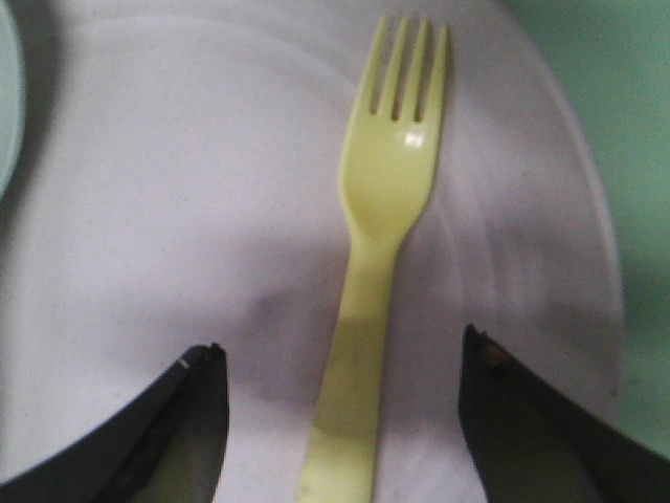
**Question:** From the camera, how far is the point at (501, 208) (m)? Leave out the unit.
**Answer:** 0.146

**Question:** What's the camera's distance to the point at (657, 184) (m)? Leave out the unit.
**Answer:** 0.146

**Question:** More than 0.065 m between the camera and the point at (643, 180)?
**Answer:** yep

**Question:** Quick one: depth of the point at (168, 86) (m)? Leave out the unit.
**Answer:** 0.141

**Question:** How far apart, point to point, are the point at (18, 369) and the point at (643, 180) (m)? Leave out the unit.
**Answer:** 0.184

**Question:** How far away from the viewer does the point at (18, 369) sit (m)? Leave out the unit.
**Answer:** 0.147

